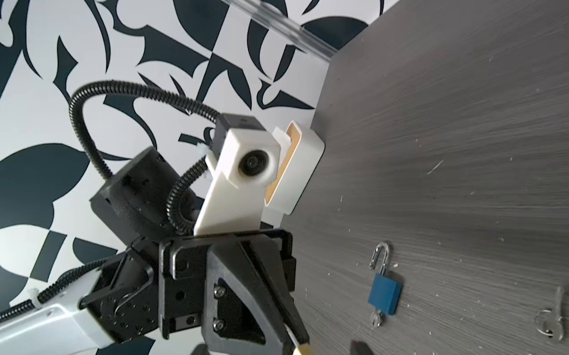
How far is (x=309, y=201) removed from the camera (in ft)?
2.079

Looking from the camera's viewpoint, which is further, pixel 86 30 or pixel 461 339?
pixel 86 30

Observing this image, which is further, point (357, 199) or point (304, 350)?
point (357, 199)

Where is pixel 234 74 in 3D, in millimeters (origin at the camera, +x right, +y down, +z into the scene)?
(-132, -249, 789)

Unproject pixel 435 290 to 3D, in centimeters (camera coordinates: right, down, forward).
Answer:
(14.8, 10.5, 29.9)

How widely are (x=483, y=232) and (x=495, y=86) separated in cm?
14.9

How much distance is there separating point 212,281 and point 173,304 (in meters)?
0.033

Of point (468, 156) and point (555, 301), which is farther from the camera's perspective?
point (468, 156)

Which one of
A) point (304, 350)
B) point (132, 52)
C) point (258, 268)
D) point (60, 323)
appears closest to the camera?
point (304, 350)

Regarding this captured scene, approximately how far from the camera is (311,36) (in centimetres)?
84.2

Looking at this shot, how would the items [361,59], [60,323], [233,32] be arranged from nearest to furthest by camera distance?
[60,323] → [361,59] → [233,32]

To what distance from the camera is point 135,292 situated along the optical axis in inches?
10.73

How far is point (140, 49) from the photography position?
27.89 inches

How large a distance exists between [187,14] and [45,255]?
23.62 inches

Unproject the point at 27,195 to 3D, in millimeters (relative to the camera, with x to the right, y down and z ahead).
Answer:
(-522, 35, 612)

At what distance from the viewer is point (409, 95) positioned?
1.481 feet

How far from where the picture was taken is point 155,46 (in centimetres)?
72.1

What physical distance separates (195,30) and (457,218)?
27.98 inches

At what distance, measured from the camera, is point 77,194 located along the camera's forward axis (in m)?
0.645

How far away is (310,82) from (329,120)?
0.223 m

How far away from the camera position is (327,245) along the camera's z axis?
1.670 feet

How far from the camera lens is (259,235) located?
0.225 metres

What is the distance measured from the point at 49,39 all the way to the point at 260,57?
0.463 m
